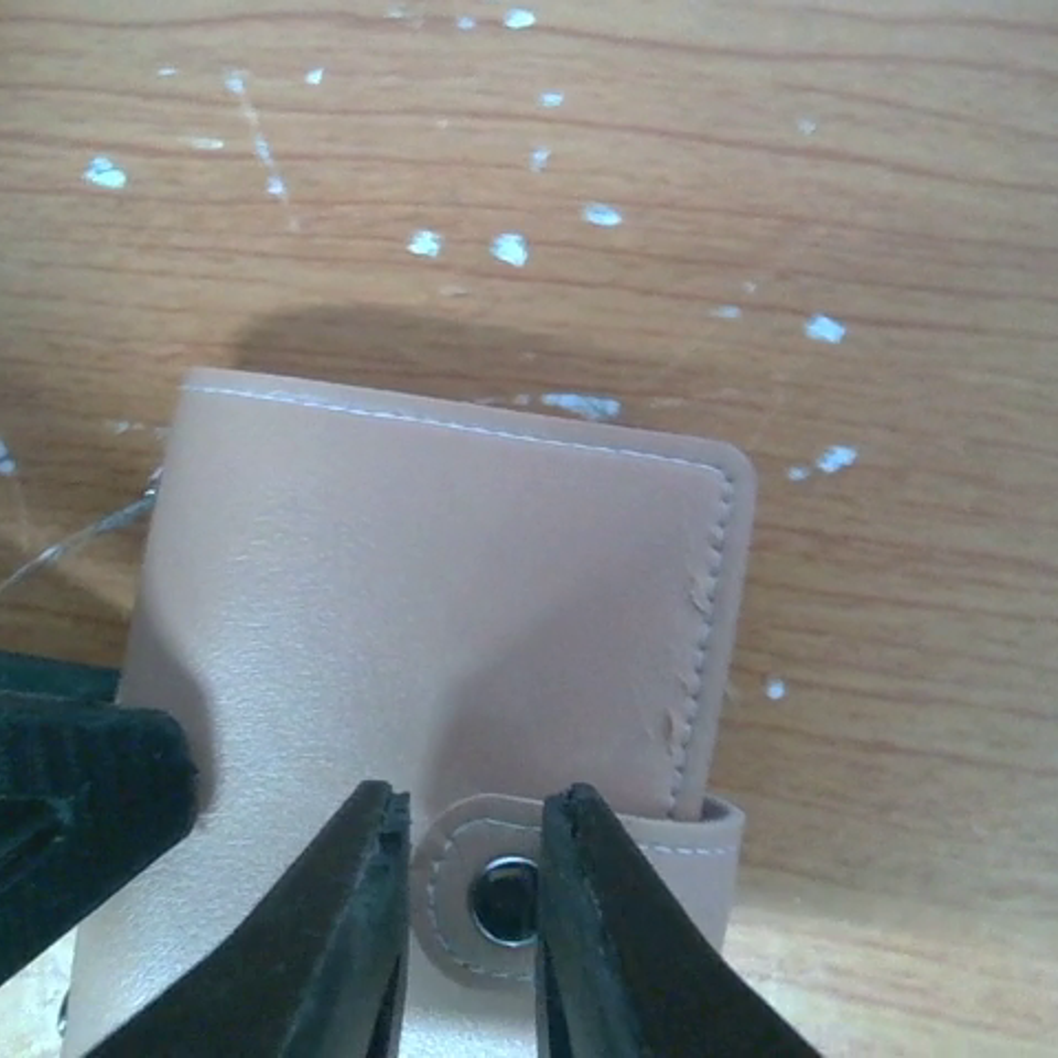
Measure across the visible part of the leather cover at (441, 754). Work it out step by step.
True span ≈ 6.6 cm
Endpoints: (177, 716), (705, 793)
Apparent span = sqrt((705 - 177)^2 + (793 - 716)^2) = 534 px
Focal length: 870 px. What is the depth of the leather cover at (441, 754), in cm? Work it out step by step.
Distance from the camera = focal length * true span / apparent span = 870 * 6.6 / 534 = 10.8 cm
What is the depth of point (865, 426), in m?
0.117
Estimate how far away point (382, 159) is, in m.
0.127
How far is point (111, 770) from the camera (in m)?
0.099
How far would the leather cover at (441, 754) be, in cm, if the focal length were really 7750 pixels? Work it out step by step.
Distance from the camera = focal length * true span / apparent span = 7750 * 6.6 / 534 = 95.8 cm
